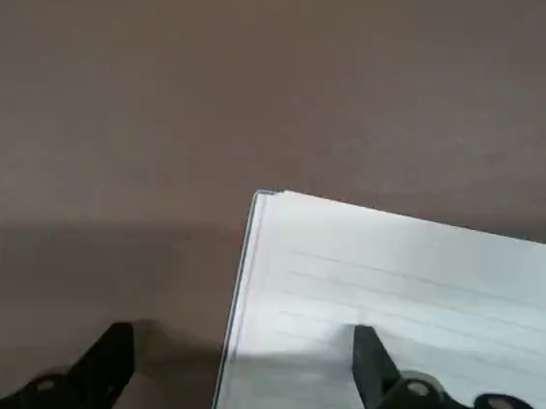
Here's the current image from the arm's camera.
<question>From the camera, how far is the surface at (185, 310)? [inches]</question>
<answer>5.9 in</answer>
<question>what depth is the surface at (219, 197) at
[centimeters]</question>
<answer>15.0 cm</answer>
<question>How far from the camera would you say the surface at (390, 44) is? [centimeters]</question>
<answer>14.9 cm</answer>
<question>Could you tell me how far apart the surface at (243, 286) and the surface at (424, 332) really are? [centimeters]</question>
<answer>7.1 cm</answer>
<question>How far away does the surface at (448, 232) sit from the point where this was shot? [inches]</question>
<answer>5.6 in</answer>
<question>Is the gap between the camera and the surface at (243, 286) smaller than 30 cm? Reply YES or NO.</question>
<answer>YES</answer>
